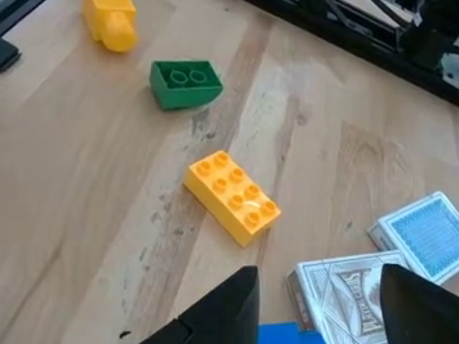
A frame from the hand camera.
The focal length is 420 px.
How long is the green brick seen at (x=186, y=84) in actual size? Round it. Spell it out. five centimetres
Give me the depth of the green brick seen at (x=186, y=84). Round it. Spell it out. thirty-two centimetres
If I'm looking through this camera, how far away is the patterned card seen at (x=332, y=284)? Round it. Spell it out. twenty-seven centimetres
